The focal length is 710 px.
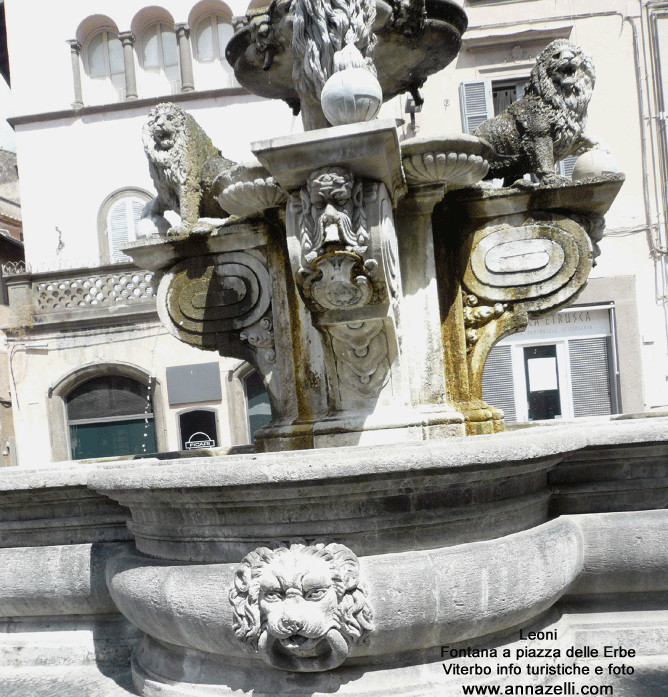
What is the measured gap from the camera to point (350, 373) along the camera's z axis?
3.14 meters

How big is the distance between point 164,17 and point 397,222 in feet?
46.8

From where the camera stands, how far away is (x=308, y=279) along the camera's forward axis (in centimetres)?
276

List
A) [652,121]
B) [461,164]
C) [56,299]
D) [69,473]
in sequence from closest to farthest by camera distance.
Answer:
1. [69,473]
2. [461,164]
3. [652,121]
4. [56,299]

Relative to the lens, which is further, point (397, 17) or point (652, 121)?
point (652, 121)

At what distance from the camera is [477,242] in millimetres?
3457

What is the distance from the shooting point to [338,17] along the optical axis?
2992 mm

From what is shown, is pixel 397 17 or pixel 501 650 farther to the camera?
pixel 397 17

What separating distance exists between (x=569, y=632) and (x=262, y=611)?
3.89 feet

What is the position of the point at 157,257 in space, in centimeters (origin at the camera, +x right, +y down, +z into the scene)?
(-94, -48, 375)

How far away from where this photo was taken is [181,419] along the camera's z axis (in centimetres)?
1394

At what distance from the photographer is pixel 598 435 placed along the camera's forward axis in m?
2.53

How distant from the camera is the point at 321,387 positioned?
10.7ft

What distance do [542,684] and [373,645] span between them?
1.96ft

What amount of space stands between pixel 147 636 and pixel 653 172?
1154 centimetres

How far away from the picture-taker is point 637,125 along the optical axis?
463 inches

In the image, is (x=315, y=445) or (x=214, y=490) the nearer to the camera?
(x=214, y=490)

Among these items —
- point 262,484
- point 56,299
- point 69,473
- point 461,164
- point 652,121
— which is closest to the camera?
point 262,484

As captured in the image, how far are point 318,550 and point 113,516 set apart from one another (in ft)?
3.58

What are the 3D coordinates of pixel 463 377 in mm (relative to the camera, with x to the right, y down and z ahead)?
(618, 137, 3383)

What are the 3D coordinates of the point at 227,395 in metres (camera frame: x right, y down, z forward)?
(-2.07, 0.91, 13.75)

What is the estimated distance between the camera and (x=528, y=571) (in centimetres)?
224

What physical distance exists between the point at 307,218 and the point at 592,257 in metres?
1.49
